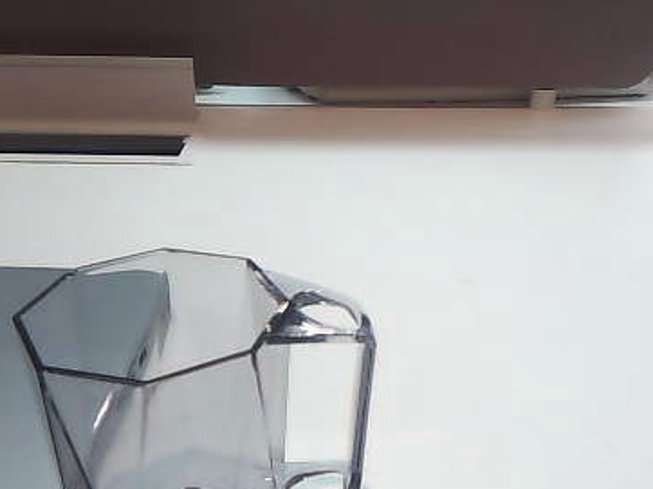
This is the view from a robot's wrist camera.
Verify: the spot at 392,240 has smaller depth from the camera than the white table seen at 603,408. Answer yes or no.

No

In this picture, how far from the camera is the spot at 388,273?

Its depth is about 49.1 cm.

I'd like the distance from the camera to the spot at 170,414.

Somewhere near 23.0 cm.

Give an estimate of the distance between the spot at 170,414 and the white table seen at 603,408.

22.3 cm

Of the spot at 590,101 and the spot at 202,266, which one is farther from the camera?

The spot at 590,101, by depth.

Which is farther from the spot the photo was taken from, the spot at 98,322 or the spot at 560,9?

I'd go with the spot at 560,9.

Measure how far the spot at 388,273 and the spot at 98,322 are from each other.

Approximately 23.6 cm.

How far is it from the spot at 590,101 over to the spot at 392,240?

About 38.6 cm.

